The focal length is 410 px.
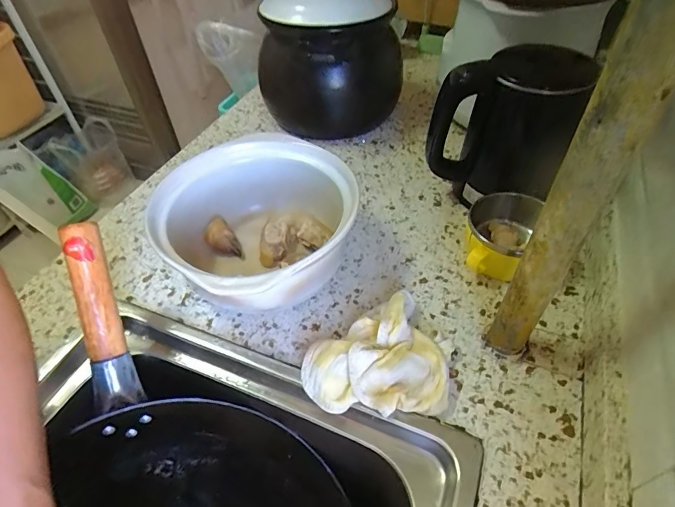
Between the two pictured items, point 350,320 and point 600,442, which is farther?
point 350,320

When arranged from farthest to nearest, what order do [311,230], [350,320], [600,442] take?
[311,230] > [350,320] > [600,442]

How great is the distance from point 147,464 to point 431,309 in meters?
0.332

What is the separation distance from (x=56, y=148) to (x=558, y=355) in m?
1.798

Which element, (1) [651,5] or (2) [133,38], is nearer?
(1) [651,5]

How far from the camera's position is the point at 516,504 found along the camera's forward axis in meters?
0.308

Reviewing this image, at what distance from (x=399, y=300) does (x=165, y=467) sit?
299 millimetres

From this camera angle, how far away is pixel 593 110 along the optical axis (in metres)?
0.208

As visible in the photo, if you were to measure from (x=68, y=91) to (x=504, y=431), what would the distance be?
193.3 centimetres

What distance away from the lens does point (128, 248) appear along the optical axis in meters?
0.503

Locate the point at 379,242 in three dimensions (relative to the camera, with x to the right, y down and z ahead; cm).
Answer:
(5.1, -1.3, 49.6)

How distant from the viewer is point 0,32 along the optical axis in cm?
143.5

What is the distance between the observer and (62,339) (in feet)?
1.382

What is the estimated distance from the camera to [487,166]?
0.565 meters

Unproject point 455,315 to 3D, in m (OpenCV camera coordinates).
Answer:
(0.121, 0.063, 0.423)

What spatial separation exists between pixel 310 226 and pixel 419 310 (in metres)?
0.154

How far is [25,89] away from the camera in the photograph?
1.540 meters

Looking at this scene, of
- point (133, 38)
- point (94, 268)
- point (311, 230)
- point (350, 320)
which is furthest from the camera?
point (133, 38)

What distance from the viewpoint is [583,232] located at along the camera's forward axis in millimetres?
261

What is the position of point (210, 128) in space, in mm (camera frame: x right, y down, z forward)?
(-214, -209, 692)

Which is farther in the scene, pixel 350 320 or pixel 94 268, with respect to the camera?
pixel 350 320

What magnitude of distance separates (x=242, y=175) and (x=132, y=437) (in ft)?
0.965

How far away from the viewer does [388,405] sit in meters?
0.341
